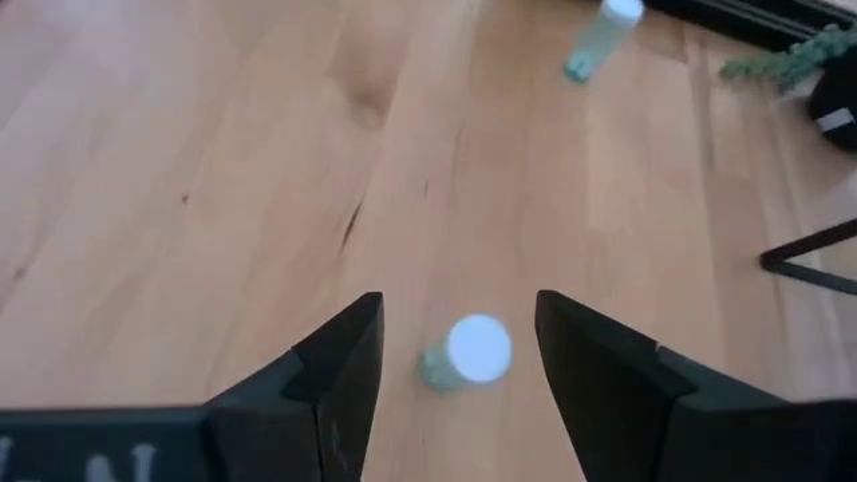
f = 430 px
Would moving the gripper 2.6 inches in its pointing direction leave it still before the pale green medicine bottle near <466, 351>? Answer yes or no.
No.

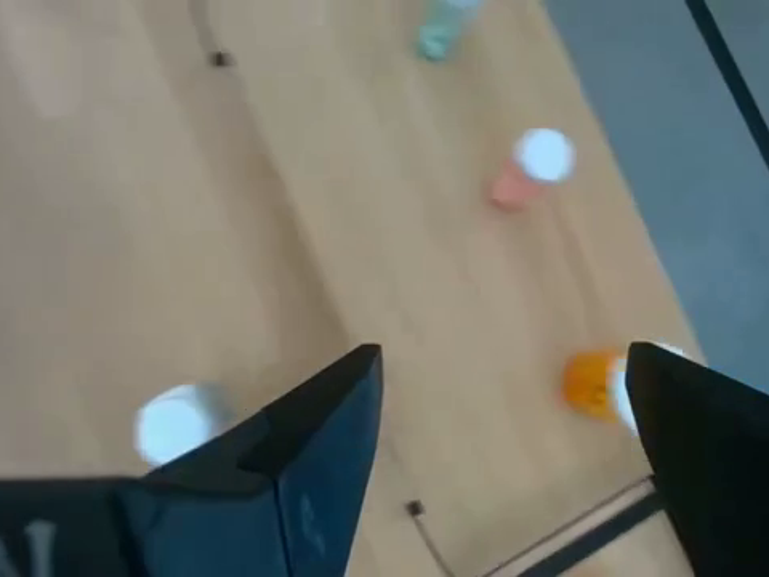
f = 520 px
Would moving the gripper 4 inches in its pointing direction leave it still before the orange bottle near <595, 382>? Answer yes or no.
Yes.

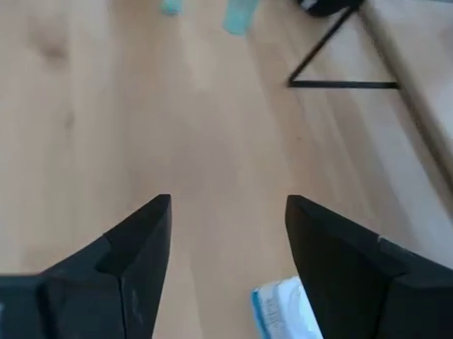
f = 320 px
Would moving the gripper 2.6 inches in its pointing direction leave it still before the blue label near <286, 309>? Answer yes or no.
Yes.

